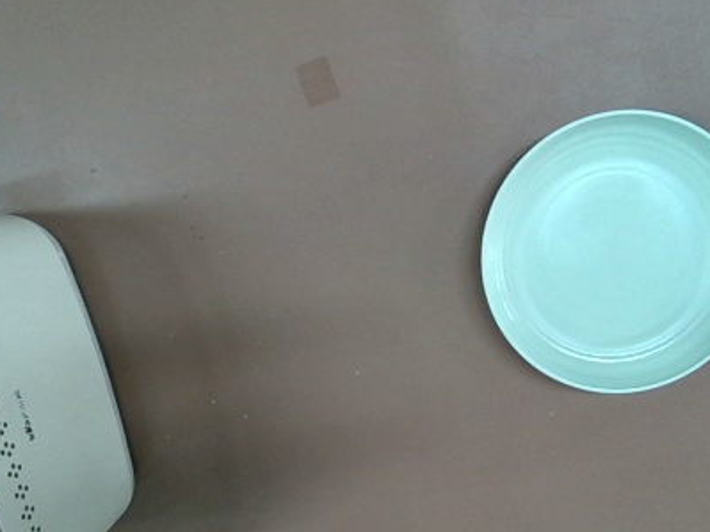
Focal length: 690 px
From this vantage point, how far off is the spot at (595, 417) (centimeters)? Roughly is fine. 51 centimetres
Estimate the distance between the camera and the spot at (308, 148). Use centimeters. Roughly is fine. 51 centimetres
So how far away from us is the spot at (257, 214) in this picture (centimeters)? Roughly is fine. 52 centimetres
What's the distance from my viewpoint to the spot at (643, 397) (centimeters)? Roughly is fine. 51 centimetres
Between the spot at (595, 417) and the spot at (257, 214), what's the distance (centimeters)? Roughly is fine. 30 centimetres
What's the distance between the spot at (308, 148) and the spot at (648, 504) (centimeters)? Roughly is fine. 38 centimetres
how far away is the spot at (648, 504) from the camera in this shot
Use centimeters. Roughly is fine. 52 centimetres
